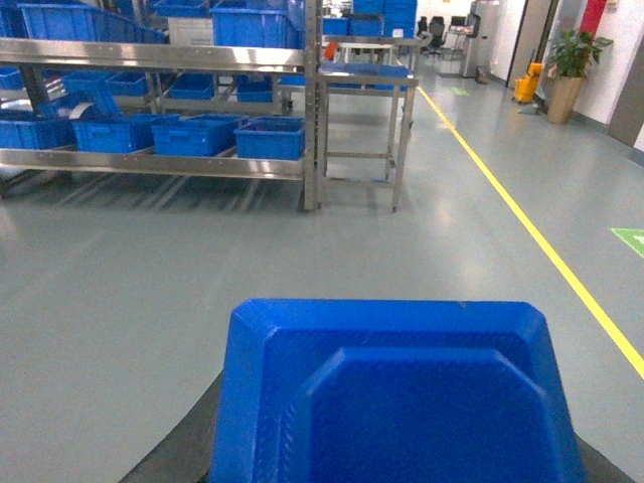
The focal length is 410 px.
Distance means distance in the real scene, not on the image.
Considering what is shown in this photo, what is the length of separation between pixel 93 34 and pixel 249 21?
0.75 meters

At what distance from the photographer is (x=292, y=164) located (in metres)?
2.20

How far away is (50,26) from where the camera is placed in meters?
1.90

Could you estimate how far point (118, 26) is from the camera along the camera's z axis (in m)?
2.09

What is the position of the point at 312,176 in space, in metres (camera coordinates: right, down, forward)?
(-0.108, -0.441, 2.373)

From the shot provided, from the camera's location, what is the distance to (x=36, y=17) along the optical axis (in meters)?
1.89

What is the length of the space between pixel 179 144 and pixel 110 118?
0.74m

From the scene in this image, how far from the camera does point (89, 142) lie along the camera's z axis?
2262 millimetres

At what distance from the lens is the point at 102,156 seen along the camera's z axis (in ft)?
7.22

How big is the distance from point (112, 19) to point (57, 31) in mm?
251

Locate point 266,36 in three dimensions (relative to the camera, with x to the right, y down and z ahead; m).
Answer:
(-0.303, -1.009, 1.890)

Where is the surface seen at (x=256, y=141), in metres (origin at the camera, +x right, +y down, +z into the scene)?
(-0.401, -0.595, 2.177)

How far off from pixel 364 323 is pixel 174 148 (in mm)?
2403

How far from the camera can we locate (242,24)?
187.0 centimetres

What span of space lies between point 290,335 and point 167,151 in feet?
7.93

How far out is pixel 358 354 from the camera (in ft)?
0.21

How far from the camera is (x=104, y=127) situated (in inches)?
87.53

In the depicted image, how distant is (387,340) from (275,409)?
21 mm
